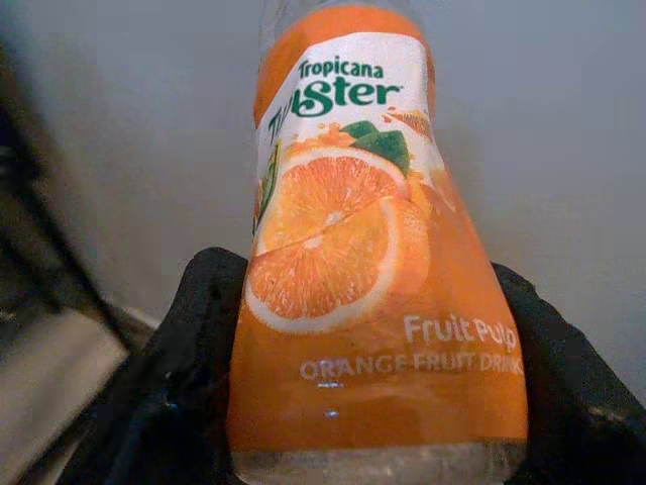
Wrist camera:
How far off is the upright Tropicana orange drink bottle at column 353, row 252 from whoever took this picture? I need it in inches.
2.5

Is it the case that the point at column 26, row 366 is closer to the camera than the point at column 544, row 357? (Y/N)
N

Camera distance of the point at column 303, row 269? I need it in inches.
2.5

What is the true 3D distance from the point at column 231, row 333 to the upright Tropicana orange drink bottle at column 353, row 252? I need it in inches.
1.0

which is nearer, the point at column 231, row 333 or the point at column 89, row 357
point at column 231, row 333

What depth would a depth sensor at the camera report for the point at column 344, row 246? I need it in inches.
2.6

The point at column 286, row 335 is how far from the camera? I need it in inches.
2.4

